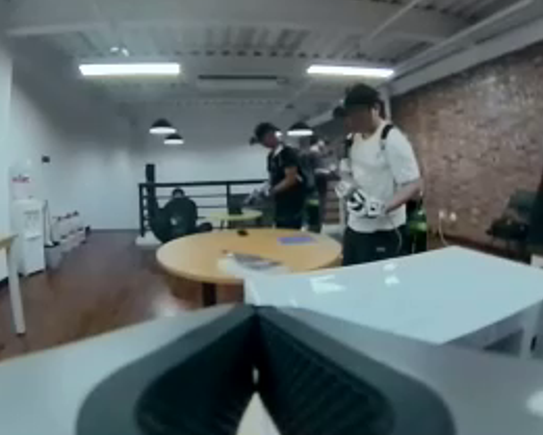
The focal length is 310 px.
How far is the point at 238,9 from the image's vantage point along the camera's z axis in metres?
2.426

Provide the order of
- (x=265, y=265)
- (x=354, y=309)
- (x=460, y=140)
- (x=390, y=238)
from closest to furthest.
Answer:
(x=354, y=309) < (x=265, y=265) < (x=390, y=238) < (x=460, y=140)

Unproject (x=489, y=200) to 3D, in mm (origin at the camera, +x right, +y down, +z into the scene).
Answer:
(2570, -106, 3350)

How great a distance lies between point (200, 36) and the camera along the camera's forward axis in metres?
3.384

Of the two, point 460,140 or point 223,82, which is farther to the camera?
point 223,82

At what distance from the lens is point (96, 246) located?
13.685ft

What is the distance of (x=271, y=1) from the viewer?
247.5 centimetres

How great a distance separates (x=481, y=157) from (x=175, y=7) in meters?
3.763

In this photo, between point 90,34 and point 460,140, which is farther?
point 460,140

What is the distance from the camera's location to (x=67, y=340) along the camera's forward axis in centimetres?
191.5

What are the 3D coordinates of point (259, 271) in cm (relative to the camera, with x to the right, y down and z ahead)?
(-4.5, 20.2, 117.1)

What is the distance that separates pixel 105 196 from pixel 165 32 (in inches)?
113.16

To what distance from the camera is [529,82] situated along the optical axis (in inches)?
101.06

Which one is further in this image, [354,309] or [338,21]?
[338,21]

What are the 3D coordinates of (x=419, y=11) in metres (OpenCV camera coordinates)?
(1.702, -2.193, 2.834)

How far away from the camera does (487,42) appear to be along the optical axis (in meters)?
2.897

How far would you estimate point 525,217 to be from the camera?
2757mm

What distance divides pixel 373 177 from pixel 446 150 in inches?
119.83

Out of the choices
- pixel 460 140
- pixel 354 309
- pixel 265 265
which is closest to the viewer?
pixel 354 309

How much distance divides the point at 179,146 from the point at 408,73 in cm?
380.5

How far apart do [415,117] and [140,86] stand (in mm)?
4357

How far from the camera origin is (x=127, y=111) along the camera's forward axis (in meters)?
4.468

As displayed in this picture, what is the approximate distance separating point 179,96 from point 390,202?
410.5 cm
